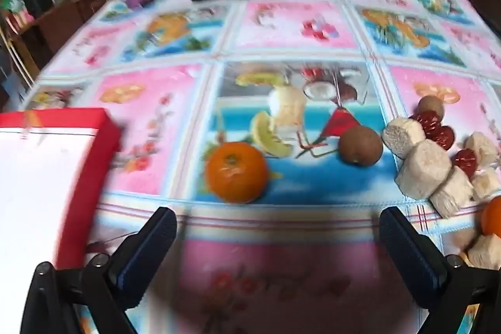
**How broad is the orange at (237, 172) in centimetres?**
3.1

**Looking at this photo, what's the depth of the brown round fruit at (360, 146) in centimetres?**
12.1

